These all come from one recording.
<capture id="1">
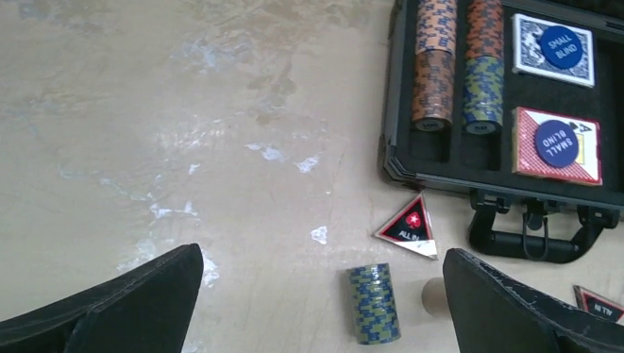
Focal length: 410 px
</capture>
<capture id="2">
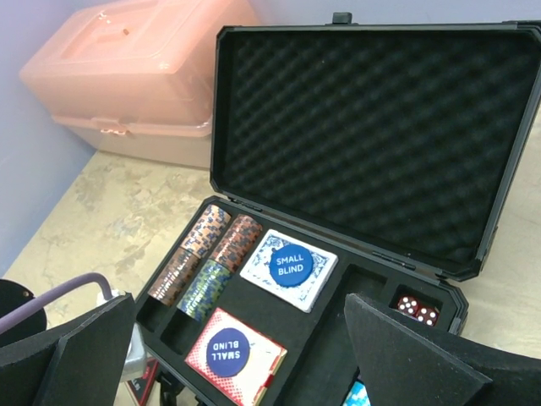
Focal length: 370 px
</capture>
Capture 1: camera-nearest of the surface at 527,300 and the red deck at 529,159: the surface at 527,300
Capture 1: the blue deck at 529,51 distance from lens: 15.8 inches
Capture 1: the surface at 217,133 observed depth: 15.8 inches
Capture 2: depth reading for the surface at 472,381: 2.6 inches
